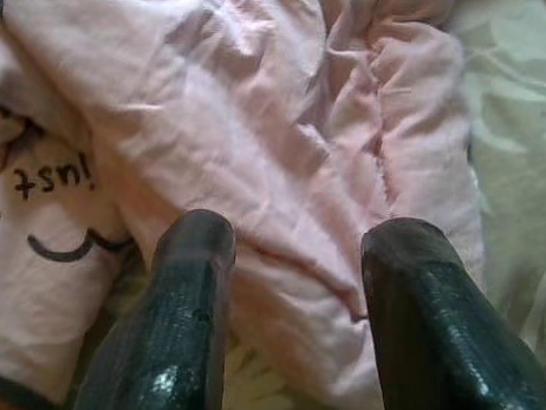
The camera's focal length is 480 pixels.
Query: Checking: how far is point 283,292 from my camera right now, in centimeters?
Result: 19 cm
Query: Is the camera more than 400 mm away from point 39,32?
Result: no
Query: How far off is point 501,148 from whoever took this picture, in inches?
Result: 9 in
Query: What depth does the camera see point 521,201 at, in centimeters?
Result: 23 cm
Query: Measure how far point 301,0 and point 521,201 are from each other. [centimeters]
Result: 14 cm
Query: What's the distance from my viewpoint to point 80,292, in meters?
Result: 0.21 m
